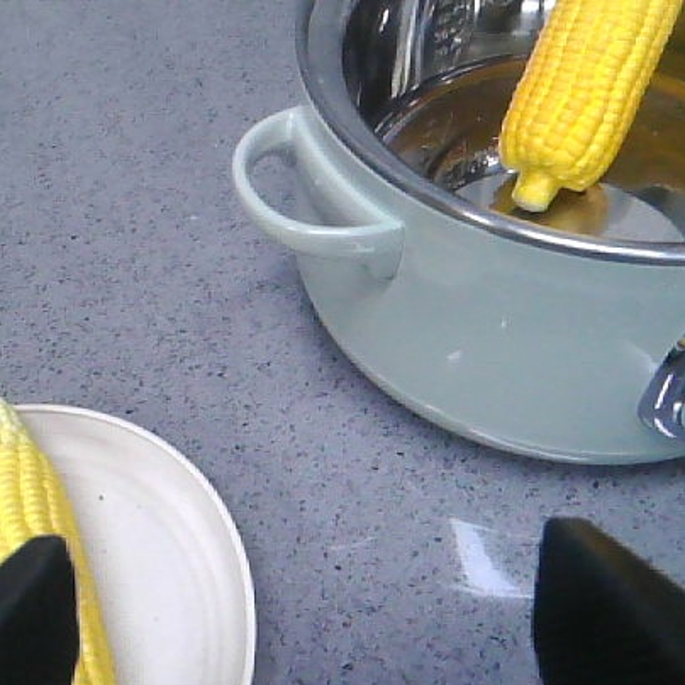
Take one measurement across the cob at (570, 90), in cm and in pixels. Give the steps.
Actual size ≈ 4.9 cm
Edges: (524, 71), (633, 117)
Size in the image = √((633 − 524)² + (117 − 71)²) = 118 px
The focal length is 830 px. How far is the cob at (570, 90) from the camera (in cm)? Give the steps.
Distance from the camera = focal length × actual size / size in the image = 830 × 4.9 / 118 = 34.5 cm
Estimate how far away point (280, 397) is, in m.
0.361
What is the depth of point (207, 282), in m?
0.404
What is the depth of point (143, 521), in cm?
32.3
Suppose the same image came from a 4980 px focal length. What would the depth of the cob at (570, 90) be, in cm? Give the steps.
Distance from the camera = focal length × actual size / size in the image = 4980 × 4.9 / 118 = 206.8 cm
